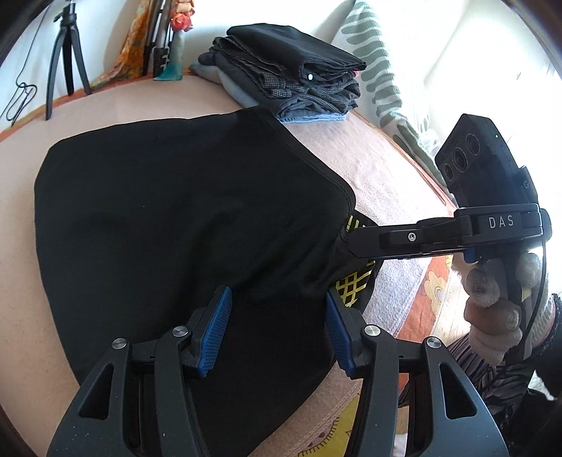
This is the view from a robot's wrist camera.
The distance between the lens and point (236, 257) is 5.3 inches.
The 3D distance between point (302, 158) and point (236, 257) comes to 4.4 inches.
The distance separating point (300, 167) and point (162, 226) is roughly 4.8 inches.
